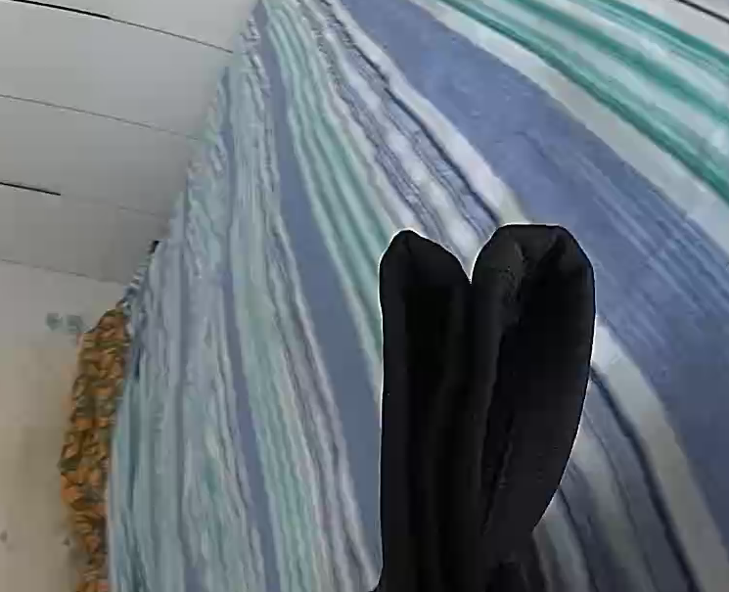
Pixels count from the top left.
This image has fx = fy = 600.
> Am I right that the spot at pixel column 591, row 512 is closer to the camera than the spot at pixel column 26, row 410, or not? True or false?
True.
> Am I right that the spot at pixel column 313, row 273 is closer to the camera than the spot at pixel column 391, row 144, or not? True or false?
False.
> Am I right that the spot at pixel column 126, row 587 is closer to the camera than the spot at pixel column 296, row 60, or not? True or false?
False.
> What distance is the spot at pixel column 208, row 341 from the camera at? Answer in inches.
32.1 in.
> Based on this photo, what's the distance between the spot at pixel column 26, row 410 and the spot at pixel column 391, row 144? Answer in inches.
66.6 in.
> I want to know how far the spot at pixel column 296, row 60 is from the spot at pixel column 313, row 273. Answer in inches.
17.6 in.
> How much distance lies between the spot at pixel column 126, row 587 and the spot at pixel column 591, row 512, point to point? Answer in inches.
43.6 in.
